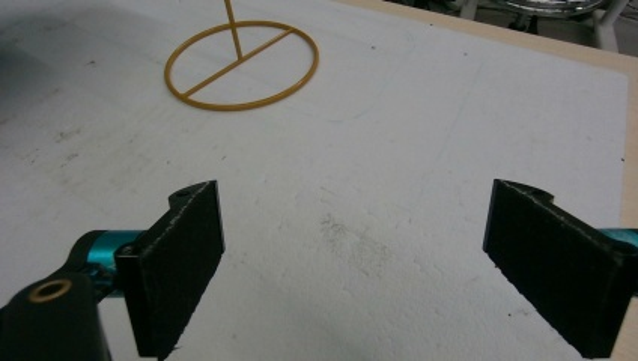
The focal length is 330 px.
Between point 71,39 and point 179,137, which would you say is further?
point 71,39

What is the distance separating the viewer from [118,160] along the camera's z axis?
258 mm

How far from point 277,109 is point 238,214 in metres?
0.111

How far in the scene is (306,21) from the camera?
38.5 cm

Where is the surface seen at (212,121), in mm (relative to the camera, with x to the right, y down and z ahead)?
(-91, -51, 283)

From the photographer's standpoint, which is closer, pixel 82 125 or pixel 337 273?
pixel 337 273

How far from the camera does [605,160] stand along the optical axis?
239mm

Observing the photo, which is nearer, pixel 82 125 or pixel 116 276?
pixel 116 276

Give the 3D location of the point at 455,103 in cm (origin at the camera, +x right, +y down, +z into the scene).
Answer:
(11.9, -6.7, 28.5)

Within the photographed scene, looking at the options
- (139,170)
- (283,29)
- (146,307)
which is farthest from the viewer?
(283,29)

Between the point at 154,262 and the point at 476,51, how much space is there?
0.362 m

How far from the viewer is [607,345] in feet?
0.216

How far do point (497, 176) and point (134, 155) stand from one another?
0.277m

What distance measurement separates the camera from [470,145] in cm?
25.4

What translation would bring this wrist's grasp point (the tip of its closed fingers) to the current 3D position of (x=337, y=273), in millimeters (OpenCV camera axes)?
(3, 49, 82)

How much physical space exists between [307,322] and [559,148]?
0.745 ft

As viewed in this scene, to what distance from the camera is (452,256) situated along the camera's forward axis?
0.649ft

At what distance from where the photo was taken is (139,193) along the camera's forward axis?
0.237 meters

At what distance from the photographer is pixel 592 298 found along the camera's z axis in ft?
0.215

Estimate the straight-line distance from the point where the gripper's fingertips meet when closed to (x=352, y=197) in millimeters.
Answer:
116

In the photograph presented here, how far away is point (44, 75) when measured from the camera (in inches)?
13.24

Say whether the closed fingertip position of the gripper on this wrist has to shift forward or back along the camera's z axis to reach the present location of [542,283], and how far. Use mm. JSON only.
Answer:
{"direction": "back", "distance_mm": 34}

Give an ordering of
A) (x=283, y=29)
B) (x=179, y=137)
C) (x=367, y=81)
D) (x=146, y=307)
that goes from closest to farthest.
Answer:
1. (x=146, y=307)
2. (x=179, y=137)
3. (x=367, y=81)
4. (x=283, y=29)

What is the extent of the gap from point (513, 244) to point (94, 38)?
471 mm

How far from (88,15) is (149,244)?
494 mm

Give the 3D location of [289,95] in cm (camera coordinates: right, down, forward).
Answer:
(-2.6, -7.8, 30.0)

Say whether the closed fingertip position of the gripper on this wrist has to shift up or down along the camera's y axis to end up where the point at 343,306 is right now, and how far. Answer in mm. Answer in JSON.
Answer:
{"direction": "down", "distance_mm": 64}
